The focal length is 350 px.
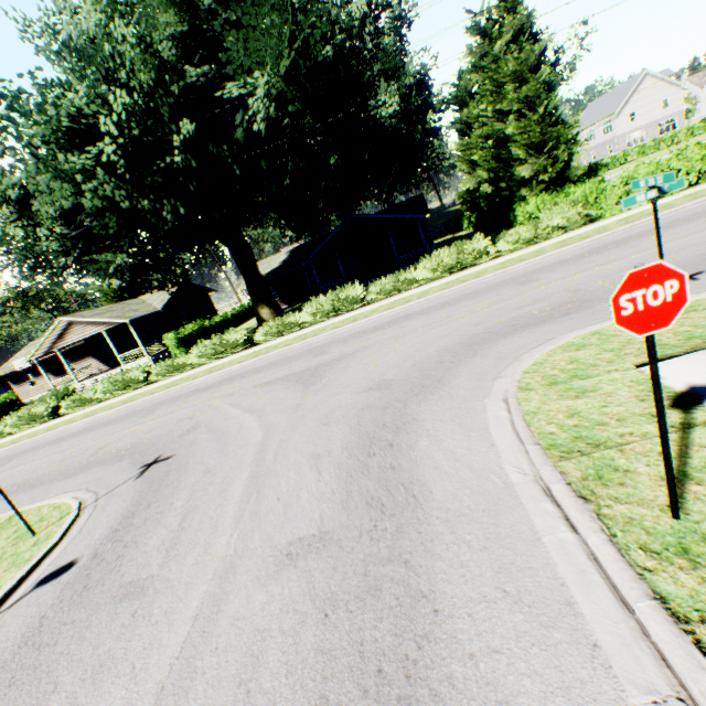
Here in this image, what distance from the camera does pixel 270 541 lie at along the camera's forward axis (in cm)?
494

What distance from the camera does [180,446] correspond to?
32.3 feet

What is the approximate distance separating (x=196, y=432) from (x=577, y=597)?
9.87 m

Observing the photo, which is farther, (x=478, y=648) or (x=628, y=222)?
(x=628, y=222)

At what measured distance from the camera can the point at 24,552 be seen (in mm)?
7168

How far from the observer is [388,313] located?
1620cm

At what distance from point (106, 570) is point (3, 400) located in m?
46.0

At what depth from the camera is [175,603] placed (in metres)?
4.50

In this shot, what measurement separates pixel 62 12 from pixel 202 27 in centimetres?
733

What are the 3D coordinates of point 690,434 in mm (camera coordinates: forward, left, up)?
(3906, -3729, -897)

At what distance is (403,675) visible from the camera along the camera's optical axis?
2.88m

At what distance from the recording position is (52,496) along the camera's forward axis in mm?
9914

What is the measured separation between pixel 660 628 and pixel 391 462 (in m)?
3.49

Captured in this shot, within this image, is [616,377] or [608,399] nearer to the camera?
[608,399]

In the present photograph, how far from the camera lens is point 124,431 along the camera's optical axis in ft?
45.3

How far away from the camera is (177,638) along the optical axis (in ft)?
13.2

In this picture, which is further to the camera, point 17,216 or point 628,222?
point 17,216

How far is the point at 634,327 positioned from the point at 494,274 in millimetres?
13877

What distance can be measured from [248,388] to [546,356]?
386 inches

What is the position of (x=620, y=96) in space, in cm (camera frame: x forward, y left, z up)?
(5931, -4495, 4309)

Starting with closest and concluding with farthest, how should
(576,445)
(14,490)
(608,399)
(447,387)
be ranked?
(576,445) < (608,399) < (447,387) < (14,490)

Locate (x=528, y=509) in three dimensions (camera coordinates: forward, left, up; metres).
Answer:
(3.91, -1.95, -1.73)

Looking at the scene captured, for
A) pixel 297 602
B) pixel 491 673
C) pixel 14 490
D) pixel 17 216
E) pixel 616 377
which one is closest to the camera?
pixel 491 673
